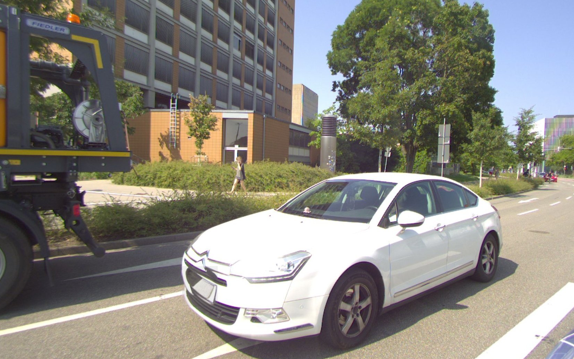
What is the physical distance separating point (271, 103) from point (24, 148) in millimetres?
54064

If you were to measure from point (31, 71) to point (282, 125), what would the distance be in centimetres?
2449

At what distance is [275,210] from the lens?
4.31 meters

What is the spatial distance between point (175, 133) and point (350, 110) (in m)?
17.5

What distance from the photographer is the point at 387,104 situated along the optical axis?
13.0 meters

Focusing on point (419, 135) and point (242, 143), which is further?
point (419, 135)

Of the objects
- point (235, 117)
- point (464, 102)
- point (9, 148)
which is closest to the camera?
point (9, 148)

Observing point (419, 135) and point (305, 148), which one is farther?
point (305, 148)

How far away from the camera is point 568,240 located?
7.40 m

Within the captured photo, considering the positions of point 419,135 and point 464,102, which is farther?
point 464,102

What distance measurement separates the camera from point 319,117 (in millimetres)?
24932

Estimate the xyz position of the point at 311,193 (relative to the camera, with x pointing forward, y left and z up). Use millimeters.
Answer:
(4607, -333, -181)

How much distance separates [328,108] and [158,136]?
1348 centimetres

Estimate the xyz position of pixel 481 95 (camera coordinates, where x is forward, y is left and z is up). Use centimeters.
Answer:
(3013, -1737, 726)

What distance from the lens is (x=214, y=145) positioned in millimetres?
26023

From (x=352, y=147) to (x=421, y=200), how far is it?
40.8 meters

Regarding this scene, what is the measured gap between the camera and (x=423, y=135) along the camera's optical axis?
112 feet

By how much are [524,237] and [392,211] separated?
552cm

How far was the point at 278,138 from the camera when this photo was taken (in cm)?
2886

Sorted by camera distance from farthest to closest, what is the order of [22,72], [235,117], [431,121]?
1. [431,121]
2. [235,117]
3. [22,72]

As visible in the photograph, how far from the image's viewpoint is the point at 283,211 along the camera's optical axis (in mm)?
4228

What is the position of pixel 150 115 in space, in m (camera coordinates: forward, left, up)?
(27.46, 10.80, 4.88)

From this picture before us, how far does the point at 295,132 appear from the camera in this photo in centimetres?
3255
